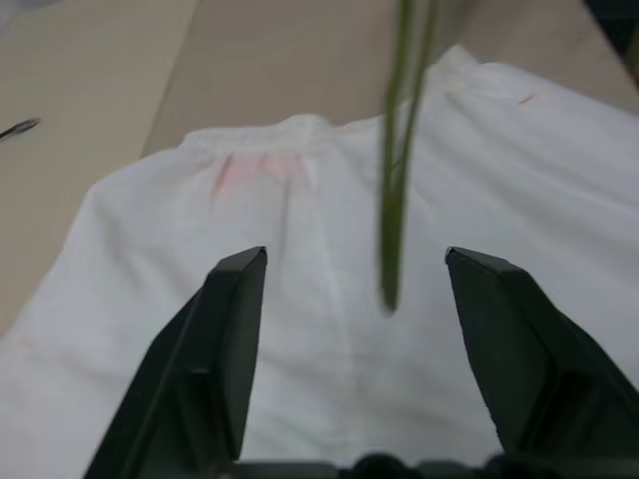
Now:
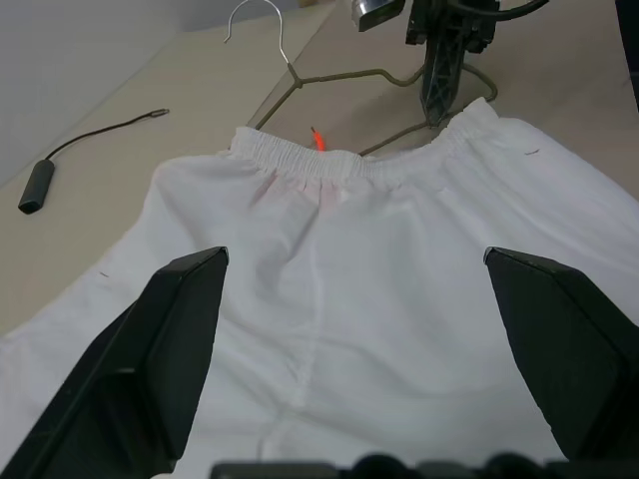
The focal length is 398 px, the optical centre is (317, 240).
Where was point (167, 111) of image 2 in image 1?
[36, 121]
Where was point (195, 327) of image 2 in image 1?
on the gripper
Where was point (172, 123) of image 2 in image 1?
[48, 134]
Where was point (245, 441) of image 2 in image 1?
out of view
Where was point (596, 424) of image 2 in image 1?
on the gripper
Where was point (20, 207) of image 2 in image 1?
out of view
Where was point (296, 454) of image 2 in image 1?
out of view
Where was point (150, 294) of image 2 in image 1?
on the gripper
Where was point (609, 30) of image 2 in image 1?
out of view
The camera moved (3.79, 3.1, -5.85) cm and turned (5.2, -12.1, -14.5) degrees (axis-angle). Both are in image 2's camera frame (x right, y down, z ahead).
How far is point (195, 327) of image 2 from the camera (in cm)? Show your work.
Same point in image 1: it moves with the camera, so can't triangulate
Depth: about 8.0 cm
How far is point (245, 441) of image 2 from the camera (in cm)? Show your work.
Same point in image 1: out of view, so can't triangulate
Depth: about 21.8 cm
